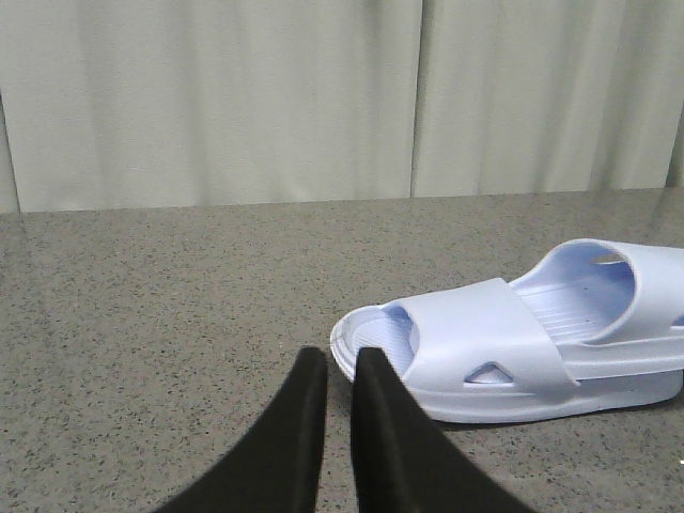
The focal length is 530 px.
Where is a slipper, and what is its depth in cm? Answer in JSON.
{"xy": [575, 337], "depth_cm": 31.9}
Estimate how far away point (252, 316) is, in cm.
40.9
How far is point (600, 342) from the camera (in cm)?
30.4
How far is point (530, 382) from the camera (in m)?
0.306
